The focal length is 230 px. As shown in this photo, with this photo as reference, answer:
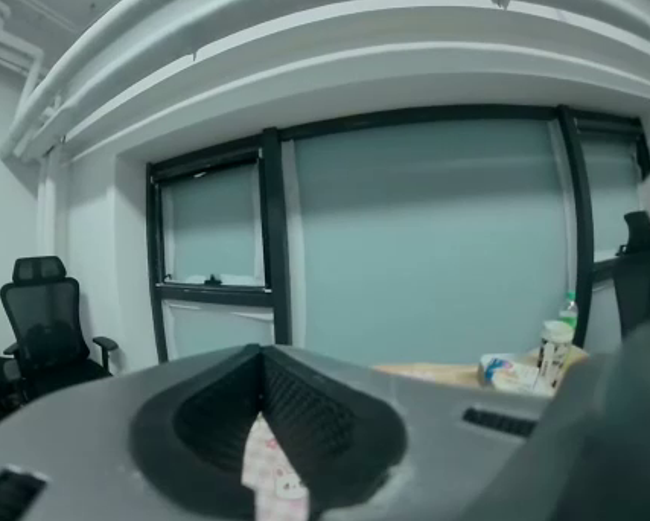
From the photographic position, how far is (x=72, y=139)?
808 millimetres

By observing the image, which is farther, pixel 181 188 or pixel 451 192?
pixel 181 188

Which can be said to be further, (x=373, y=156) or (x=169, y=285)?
(x=169, y=285)

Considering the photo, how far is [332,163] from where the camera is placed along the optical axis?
1.14 metres

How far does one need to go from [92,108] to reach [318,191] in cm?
129.3

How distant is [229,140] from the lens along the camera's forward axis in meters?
1.10

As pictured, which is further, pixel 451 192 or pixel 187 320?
pixel 187 320

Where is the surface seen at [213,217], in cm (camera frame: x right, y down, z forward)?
(-64.9, -25.1, 122.4)

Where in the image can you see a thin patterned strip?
(277, 514)

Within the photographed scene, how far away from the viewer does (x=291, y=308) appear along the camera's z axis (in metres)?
1.20

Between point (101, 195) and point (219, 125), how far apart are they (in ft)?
2.91

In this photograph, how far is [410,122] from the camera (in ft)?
3.46

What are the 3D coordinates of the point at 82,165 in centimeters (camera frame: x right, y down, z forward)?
(-163.9, -63.1, 93.6)

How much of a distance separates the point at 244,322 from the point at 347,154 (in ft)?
3.55

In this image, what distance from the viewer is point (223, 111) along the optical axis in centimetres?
80.2

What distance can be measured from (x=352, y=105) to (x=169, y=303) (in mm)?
1587

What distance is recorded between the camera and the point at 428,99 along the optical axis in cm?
93.8

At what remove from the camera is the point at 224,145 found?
110.1 centimetres
